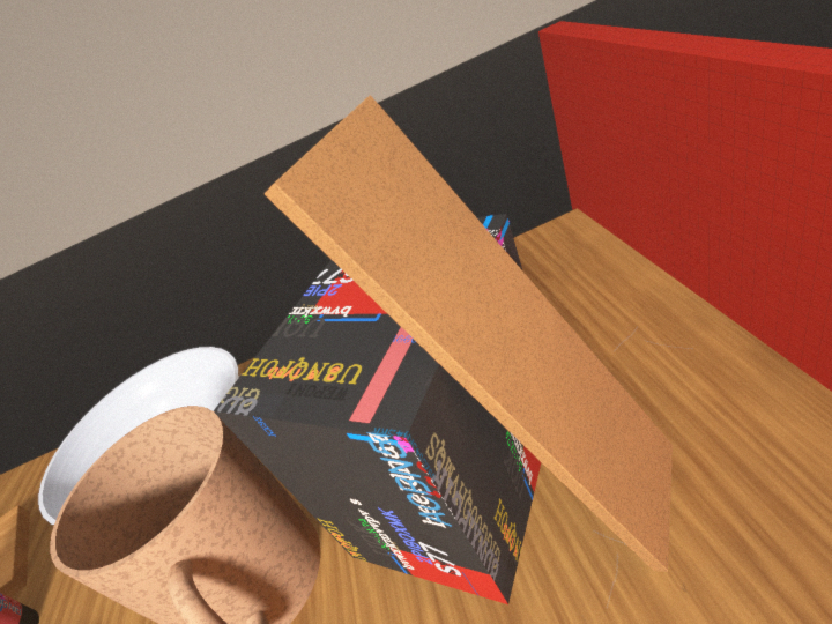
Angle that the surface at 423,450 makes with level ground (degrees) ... 90°
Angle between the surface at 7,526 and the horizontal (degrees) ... 0°
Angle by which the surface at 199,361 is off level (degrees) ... 68°
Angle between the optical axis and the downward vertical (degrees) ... 55°
